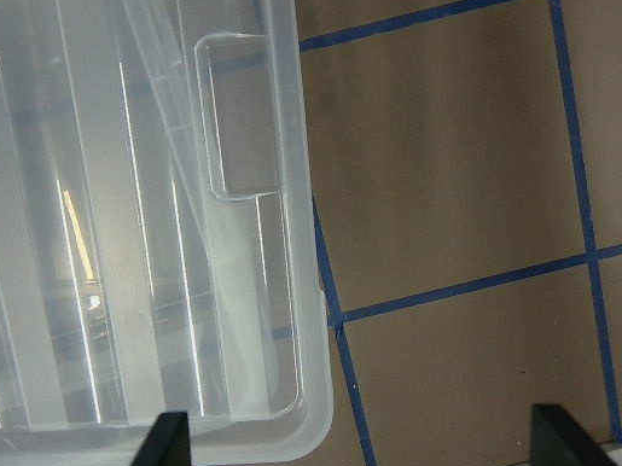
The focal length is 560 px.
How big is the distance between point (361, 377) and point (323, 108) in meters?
0.247

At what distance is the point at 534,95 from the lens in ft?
1.554

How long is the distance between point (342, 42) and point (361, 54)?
1.9 cm

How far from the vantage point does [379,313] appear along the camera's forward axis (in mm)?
510

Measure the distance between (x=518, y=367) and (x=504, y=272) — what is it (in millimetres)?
95

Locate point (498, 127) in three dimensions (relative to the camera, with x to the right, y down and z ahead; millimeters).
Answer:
(160, -91, 478)

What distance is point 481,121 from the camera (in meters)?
0.477

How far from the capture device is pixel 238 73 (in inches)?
17.80

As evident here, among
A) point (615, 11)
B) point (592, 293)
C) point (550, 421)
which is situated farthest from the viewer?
point (592, 293)

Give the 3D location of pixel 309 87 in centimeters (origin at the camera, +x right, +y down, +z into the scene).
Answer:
(-0.1, -12.2, 46.6)

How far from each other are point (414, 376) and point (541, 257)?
0.518ft

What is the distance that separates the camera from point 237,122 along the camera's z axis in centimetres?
45.4

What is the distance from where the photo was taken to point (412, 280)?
1.656ft

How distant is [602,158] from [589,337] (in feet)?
0.544

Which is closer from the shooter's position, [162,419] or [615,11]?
[162,419]

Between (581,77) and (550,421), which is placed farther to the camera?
(581,77)

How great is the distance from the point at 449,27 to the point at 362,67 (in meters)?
0.079

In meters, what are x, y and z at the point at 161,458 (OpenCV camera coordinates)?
(-0.032, 0.049, 0.123)

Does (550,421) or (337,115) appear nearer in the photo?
(550,421)

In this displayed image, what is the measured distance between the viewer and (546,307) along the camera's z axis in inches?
20.25

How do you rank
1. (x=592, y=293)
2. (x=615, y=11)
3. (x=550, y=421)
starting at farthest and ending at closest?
(x=592, y=293) > (x=615, y=11) > (x=550, y=421)

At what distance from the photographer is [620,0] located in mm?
459

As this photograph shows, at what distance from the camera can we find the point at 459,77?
46.9 centimetres
